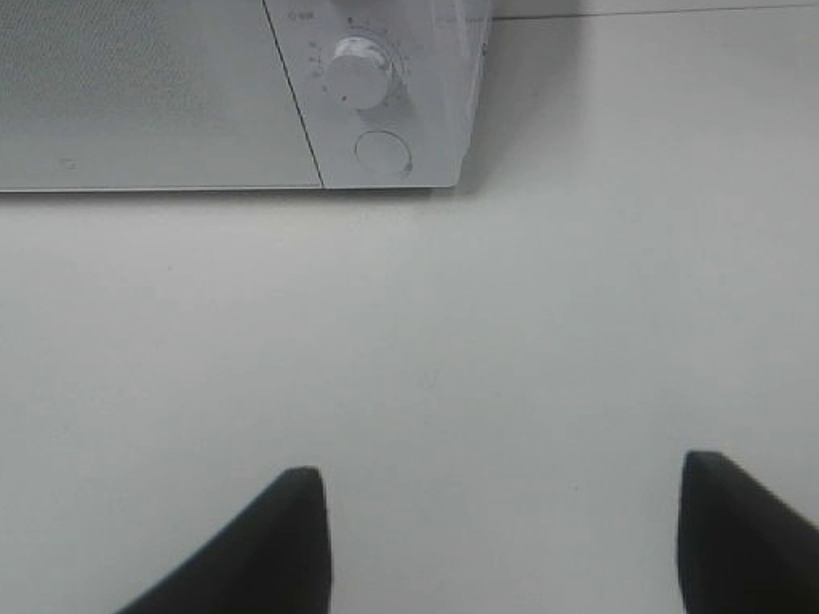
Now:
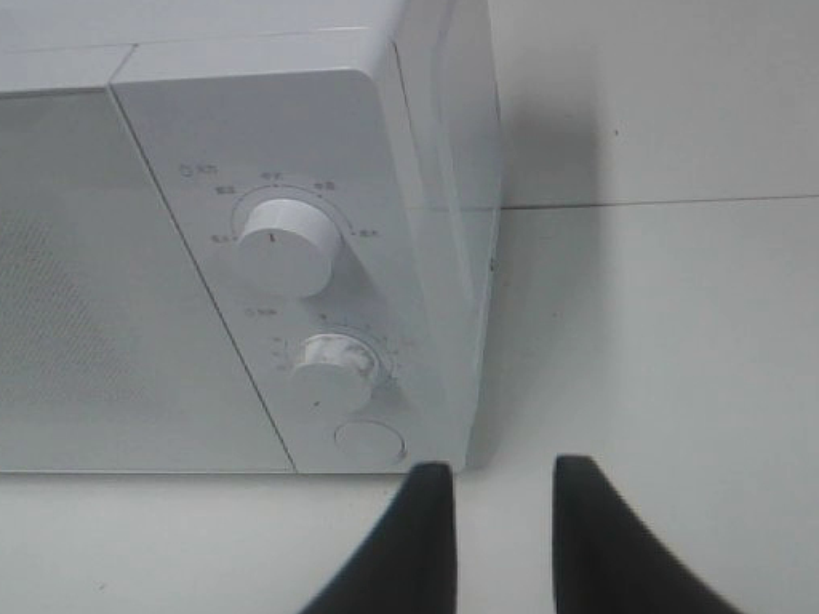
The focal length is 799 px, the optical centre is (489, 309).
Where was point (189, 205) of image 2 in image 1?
out of view
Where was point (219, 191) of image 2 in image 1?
out of view
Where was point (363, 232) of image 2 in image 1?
out of view
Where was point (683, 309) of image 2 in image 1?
[645, 88]
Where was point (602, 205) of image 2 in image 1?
[581, 15]
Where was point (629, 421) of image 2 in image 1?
[594, 163]
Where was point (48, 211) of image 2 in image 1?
out of view
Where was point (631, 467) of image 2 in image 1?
[593, 192]
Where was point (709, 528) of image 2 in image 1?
[652, 229]
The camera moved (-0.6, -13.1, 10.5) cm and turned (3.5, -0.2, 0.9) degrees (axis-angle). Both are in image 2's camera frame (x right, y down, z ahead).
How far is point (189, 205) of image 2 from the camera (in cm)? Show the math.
Same point in image 1: out of view, so can't triangulate
Estimated depth ≈ 29.6 cm
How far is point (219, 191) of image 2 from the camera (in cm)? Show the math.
Same point in image 1: out of view, so can't triangulate
Estimated depth ≈ 29.0 cm
